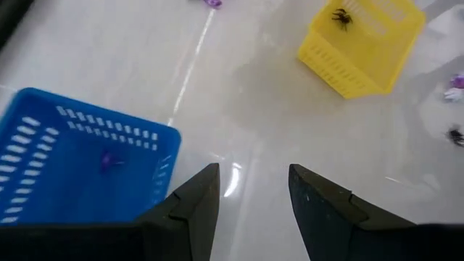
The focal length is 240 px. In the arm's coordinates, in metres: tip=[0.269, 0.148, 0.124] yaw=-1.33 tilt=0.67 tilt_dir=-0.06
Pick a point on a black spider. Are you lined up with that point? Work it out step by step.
Black spider: pixel (341, 17)
Going straight down, the gripper lands at: (214, 189)
Offset right in the picture ~ 0.172 m
Offset up in the picture ~ 0.237 m
Picture right, in the arm's axes = (cos(yaw), sin(yaw)) = (cos(-1.33), sin(-1.33)) = (0.238, -0.971)
Picture up, in the arm's axes = (-sin(yaw), cos(yaw)) = (0.971, 0.238)
Move = offset right * picture right + offset up * picture up = 0.172 * (0.238, -0.971) + 0.237 * (0.971, 0.238) = (0.271, -0.111) m
New position = tip + move = (0.269, 0.148) + (0.271, -0.111) = (0.540, 0.037) m
Length of the move = sqrt(0.271**2 + (-0.111)**2) = 0.293 m
Lined up (within 0.02 m)? 0.293 >= 0.02, so no
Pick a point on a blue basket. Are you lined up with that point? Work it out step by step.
Blue basket: pixel (80, 167)
Going straight down, the gripper lands at: (214, 189)
Offset right in the picture ~ -0.119 m
Offset up in the picture ~ 0.017 m
Picture right, in the arm's axes = (cos(yaw), sin(yaw)) = (cos(-1.33), sin(-1.33)) = (0.238, -0.971)
Picture up, in the arm's axes = (-sin(yaw), cos(yaw)) = (0.971, 0.238)
Move = offset right * picture right + offset up * picture up = -0.119 * (0.238, -0.971) + 0.017 * (0.971, 0.238) = (-0.012, 0.120) m
New position = tip + move = (0.269, 0.148) + (-0.012, 0.120) = (0.257, 0.268) m
Length of the move = sqrt((-0.012)**2 + 0.120**2) = 0.121 m
Lined up (within 0.02 m)? 0.121 >= 0.02, so no
